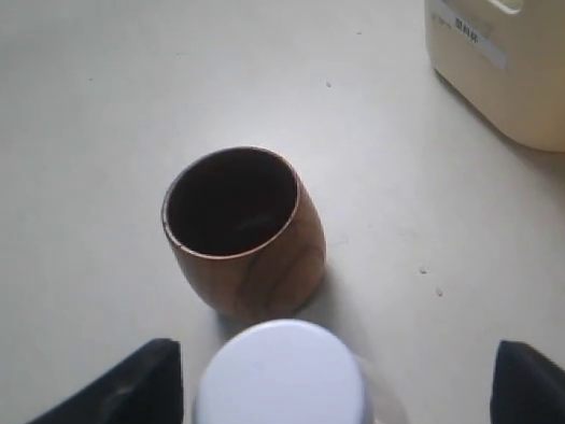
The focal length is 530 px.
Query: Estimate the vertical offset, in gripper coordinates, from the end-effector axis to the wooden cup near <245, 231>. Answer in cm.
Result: 2.9 down
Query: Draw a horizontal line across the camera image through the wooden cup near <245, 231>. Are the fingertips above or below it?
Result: below
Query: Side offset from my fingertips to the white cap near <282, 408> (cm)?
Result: 1.2 to the left
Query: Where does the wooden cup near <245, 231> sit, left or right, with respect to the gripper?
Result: left
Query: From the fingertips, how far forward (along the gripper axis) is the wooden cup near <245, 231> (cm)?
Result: 17.6
